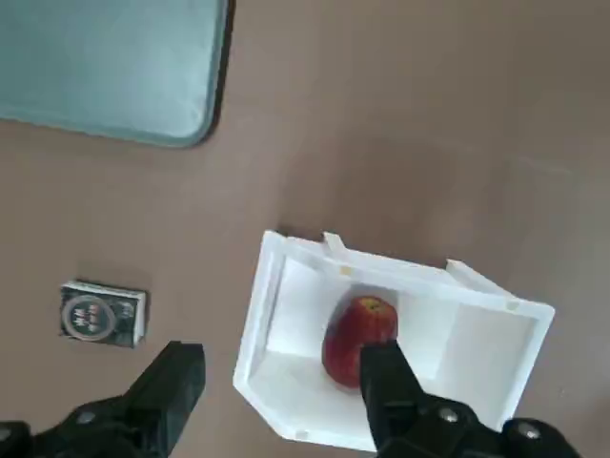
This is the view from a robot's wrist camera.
Q1. camera to the surface at 351,253 distance pls
I need it in cm. Digits only.
A1. 35.5

Q2. Where along the depth axis is the surface at 316,102, counting from the camera (cm)? Digits only.
A2. 34.8

Q3. I need to know if the surface at 208,118 is closer than 20 cm to the camera.
A3. No

Q4. I'm wondering how far the surface at 451,366 is from the surface at 252,318. I need it in cm. Digits only.
A4. 22.4

